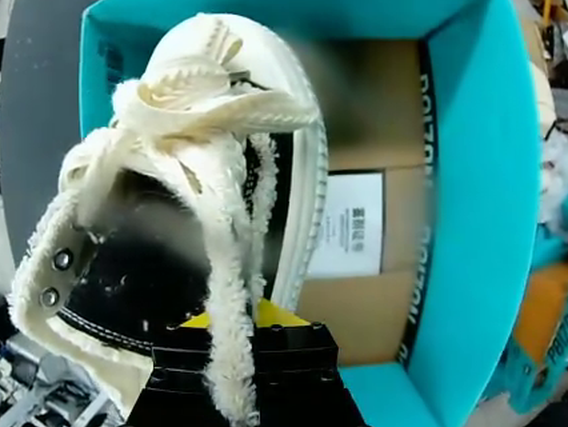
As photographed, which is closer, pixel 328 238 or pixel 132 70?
pixel 132 70

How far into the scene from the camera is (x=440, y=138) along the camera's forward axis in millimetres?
231

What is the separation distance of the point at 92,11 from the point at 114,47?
3.6cm

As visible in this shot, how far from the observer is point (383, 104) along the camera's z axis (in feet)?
0.857

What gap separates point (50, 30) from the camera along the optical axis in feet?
0.827

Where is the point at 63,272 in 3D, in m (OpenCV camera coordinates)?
(-0.077, 0.023, 0.076)

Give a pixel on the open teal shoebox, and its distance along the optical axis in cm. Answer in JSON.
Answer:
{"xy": [474, 148], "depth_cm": 18.5}

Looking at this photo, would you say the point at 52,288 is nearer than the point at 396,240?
Yes

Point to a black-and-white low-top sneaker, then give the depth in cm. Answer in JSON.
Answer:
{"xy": [208, 148], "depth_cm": 8.3}

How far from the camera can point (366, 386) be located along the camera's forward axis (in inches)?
11.39

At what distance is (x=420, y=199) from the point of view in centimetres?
27.8

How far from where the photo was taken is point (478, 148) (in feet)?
0.589

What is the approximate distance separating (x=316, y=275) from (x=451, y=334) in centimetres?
16.1

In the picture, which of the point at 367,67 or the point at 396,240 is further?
the point at 396,240

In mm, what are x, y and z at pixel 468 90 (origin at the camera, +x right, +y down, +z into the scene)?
(153, -94, 176)

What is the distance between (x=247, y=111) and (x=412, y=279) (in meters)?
0.286

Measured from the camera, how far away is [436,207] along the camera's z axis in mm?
251

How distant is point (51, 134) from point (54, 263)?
0.356 meters

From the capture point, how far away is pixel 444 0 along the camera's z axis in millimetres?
143
